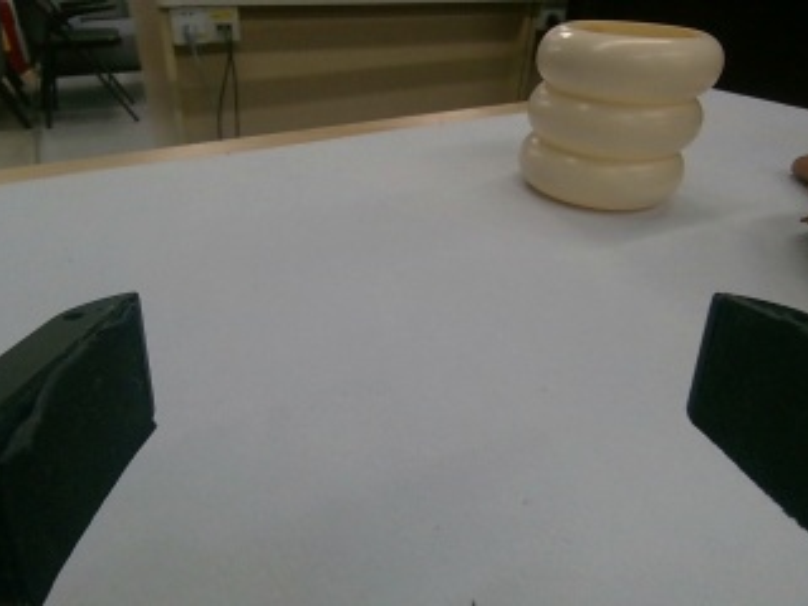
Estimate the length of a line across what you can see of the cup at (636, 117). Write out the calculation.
Real size ≈ 10.1 cm
Edges: (528, 99), (700, 128)
Size in pixels = √((700 − 528)² + (128 − 99)²) = 174 px
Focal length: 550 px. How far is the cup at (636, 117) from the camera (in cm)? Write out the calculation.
Distance from the camera = focal length × real size ÷ size in pixels = 550 × 10.1 ÷ 174 = 31.9 cm
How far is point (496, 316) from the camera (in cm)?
24.5
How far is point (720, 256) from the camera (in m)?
0.300
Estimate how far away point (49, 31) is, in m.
2.919
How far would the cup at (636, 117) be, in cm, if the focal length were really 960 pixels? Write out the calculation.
Distance from the camera = focal length × real size ÷ size in pixels = 960 × 10.1 ÷ 174 = 55.7 cm
